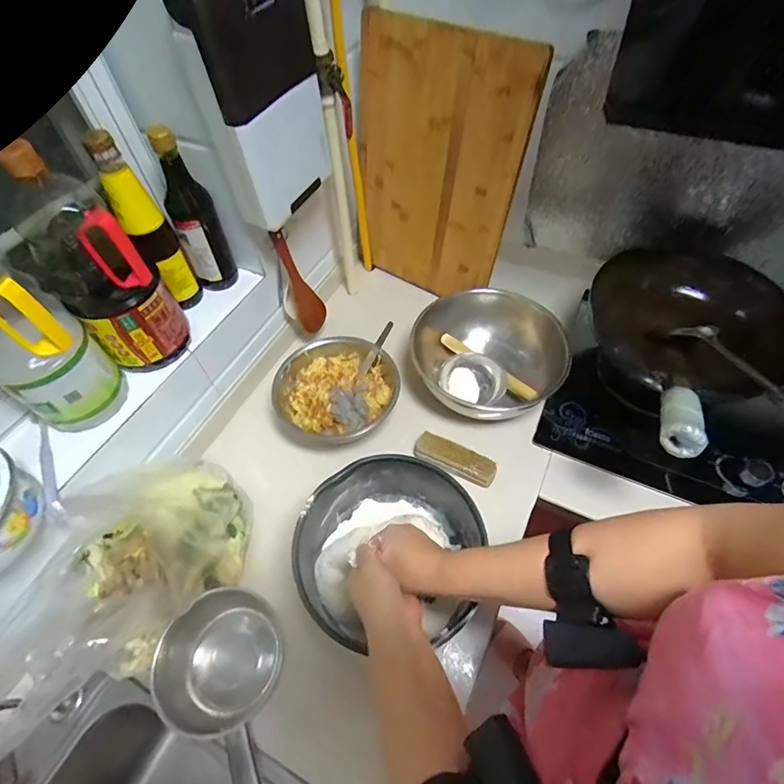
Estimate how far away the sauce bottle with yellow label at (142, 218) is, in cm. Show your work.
Endpoints: (85, 134), (198, 303)
Physical size ≈ 29.5 cm
Size in pixels = √((198 − 85)² + (303 − 134)²) = 203 px
Focal length ≈ 430 px
Distance from the camera = focal length × physical size / size in pixels = 430 × 29.5 / 203 = 62.5 cm
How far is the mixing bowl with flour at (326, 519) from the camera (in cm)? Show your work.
Endpoints: (365, 456), (365, 654)
Physical size ≈ 26.6 cm
Size in pixels = 654 − 456 = 198 px
Distance from the camera = focal length × physical size / size in pixels = 430 × 26.6 / 198 = 57.8 cm
